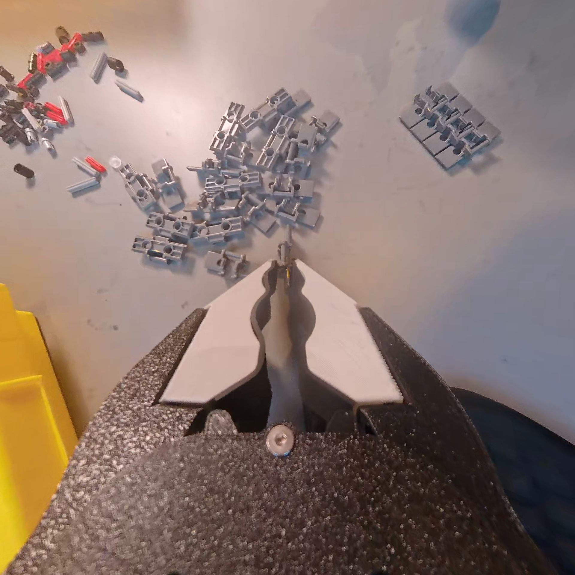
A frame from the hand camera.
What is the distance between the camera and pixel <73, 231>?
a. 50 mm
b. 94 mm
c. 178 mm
c
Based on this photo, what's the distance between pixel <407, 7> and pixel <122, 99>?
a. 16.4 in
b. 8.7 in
b
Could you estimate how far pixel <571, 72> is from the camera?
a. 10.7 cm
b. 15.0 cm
b
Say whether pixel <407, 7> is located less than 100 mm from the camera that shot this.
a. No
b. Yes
a
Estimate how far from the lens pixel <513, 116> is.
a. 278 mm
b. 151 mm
b
